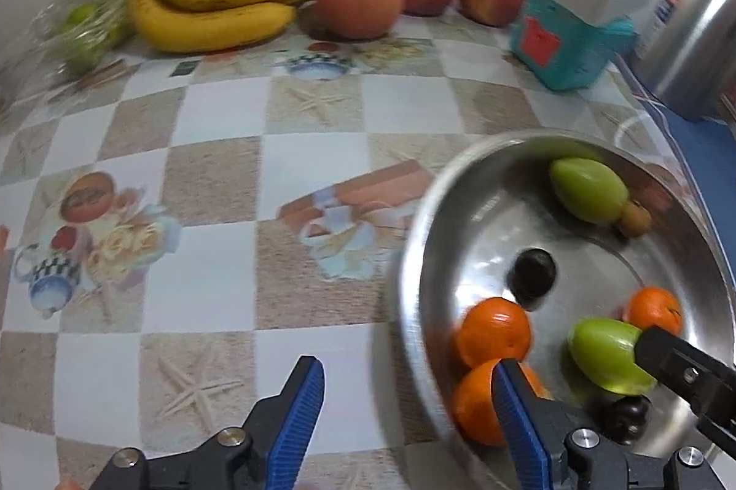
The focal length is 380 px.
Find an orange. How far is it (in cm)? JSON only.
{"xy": [494, 330], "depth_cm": 16.2}
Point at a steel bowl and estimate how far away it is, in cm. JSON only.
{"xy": [491, 205], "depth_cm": 21.8}
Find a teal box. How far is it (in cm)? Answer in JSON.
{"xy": [566, 52], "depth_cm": 25.2}
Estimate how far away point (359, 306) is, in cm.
19.0
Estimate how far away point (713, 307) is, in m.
0.200
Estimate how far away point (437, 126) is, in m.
0.246
